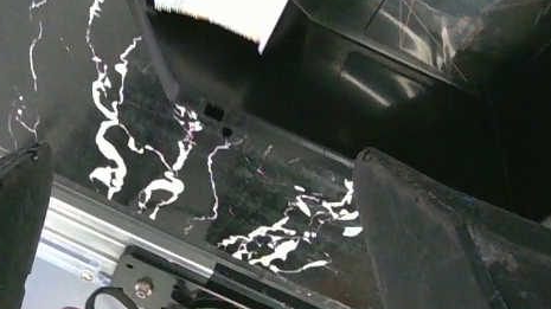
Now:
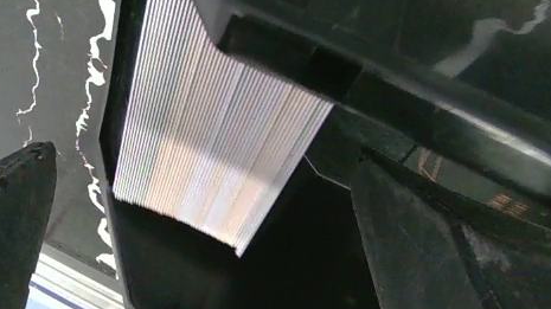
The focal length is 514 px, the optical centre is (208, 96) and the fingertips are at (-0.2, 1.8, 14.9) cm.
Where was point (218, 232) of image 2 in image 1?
[245, 29]
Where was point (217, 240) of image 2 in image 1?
[243, 38]
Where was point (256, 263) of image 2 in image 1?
[273, 71]
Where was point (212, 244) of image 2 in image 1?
[238, 45]
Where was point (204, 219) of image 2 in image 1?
[238, 9]
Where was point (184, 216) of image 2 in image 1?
[216, 16]
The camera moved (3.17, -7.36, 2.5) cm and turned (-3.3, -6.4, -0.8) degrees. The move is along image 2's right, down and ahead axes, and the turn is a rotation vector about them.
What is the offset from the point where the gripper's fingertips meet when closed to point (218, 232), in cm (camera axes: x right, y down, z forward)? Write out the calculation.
Match in image 1: (245, 29)
Lens distortion: small
With the camera's turn undone = (245, 29) rotated by (3.3, 6.4, 0.8) degrees = (305, -2)
Shift in y = -2 - 232 = -234 px
Pixels from centre = -2 - 96 = -98 px
Depth = (focal length × move down - pixels from centre × move ahead) / shift = (514 × (-7.36) - (-98) × 2.5) / (-234) = (-3783.04 - (-245)) / (-234) = -3538.04 / (-234) = 15.1 cm
Right of the camera = (x - centre x) × depth / focal length = (218 - 208) × 15.1 / 514 = 0.3 cm
Down from the camera = (y - centre y) × depth / focal length = (232 - 96) × 15.1 / 514 = 4.0 cm
Offset = (right, down, depth) - fingertips = (0.3, 4.0, 15.1) - (-0.2, 1.8, 14.9) = (0.5, 2.2, 0.2) cm
Between the fingers? maybe
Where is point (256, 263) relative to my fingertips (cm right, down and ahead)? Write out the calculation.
Match in image 1: (273, 71)
Lens distortion: small
With the camera's turn undone = (273, 71) rotated by (3.3, 6.4, 0.8) degrees = (333, 42)
Shift in y = 42 - 263 = -221 px
Pixels from centre = 42 - 96 = -54 px
Depth = (focal length × move down - pixels from centre × move ahead) / shift = (514 × (-7.36) - (-54) × 2.5) / (-221) = (-3783.04 - (-135)) / (-221) = -3648.04 / (-221) = 16.5 cm
Right of the camera = (x - centre x) × depth / focal length = (256 - 208) × 16.5 / 514 = 1.5 cm
Down from the camera = (y - centre y) × depth / focal length = (263 - 96) × 16.5 / 514 = 5.4 cm
Offset = (right, down, depth) - fingertips = (1.5, 5.4, 16.5) - (-0.2, 1.8, 14.9) = (1.7, 3.6, 1.6) cm
Between the fingers? no
